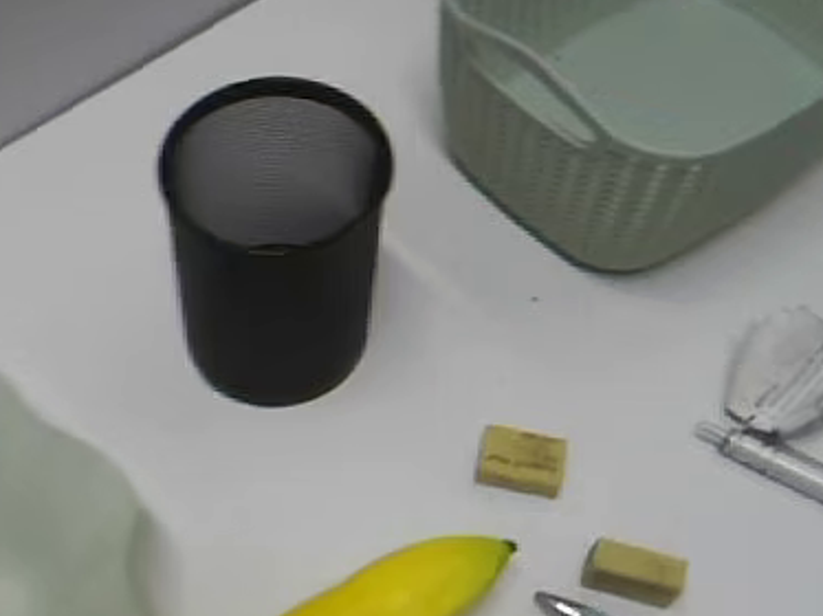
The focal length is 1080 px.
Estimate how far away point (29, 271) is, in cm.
47.4
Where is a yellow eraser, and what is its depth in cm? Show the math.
Position in the image: (639, 573)
Edges: (586, 559), (683, 586)
Span in pixels = √((683 - 586)² + (586 - 559)²) = 101 px
Actual span ≈ 3.4 cm
Depth = focal length × actual span / span in pixels = 1080 × 3.4 / 101 = 36.4 cm
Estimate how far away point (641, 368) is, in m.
0.446
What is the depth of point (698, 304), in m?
0.461
